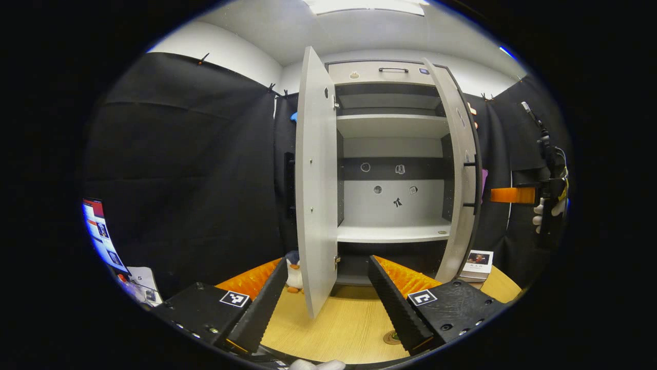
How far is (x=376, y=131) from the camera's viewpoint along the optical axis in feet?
2.069

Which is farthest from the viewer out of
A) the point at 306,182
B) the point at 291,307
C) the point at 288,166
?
the point at 288,166

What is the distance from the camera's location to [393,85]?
17.39 inches

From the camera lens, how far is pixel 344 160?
75.1 cm

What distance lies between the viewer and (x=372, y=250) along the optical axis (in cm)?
70.7

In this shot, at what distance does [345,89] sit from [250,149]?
27.08 inches

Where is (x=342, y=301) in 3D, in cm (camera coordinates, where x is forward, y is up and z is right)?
(49.5, -51.0, 5.6)

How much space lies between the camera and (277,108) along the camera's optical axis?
1.126 metres

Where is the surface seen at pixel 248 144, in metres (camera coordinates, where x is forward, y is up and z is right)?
(0.888, 0.291, -0.486)

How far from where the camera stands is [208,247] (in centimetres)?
62.6

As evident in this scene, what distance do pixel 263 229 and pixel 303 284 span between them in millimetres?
835

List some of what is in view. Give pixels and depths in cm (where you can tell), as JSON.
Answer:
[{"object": "small book", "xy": [476, 264]}, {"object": "coaster", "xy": [390, 338]}, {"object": "grey cabinet", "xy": [390, 77], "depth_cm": 42.2}, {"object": "penguin toy", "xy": [293, 272], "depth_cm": 63.7}, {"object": "lit screen", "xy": [100, 234]}]

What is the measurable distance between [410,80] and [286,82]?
5.229ft

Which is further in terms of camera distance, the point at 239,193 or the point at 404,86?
the point at 239,193

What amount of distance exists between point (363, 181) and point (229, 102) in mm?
896

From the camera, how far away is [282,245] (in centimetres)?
115.0

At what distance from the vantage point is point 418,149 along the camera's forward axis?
67.0cm

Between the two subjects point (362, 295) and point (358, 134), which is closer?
point (362, 295)
